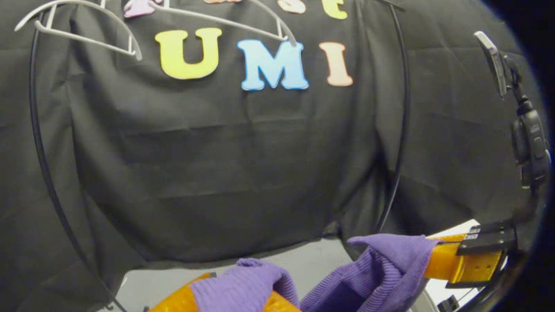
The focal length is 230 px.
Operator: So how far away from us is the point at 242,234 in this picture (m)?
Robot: 1.093
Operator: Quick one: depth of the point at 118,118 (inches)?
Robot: 29.2
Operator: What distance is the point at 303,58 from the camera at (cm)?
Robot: 95.4
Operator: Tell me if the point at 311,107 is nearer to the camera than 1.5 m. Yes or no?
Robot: yes
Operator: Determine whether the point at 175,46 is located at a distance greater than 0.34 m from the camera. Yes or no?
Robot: yes
